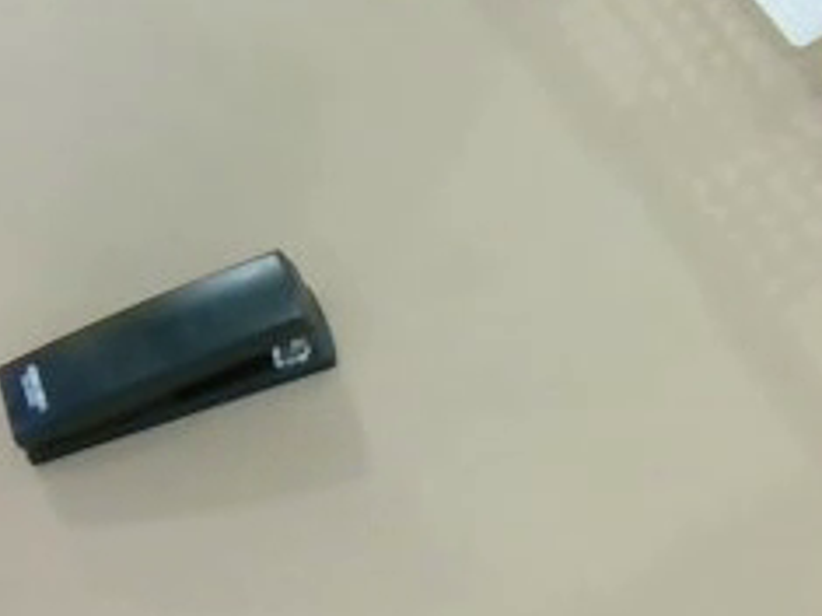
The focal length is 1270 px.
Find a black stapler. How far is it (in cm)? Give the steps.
Location: (232, 334)
Edges: (7, 407), (316, 305)
Size in pixels = sqrt((316 - 7)^2 + (407 - 305)^2) = 325 px
Actual size ≈ 11.4 cm
Distance = focal length * actual size / size in pixels = 1270 * 11.4 / 325 = 44.5 cm
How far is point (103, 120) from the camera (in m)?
0.508
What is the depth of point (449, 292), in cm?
47.9
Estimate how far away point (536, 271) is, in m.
0.480
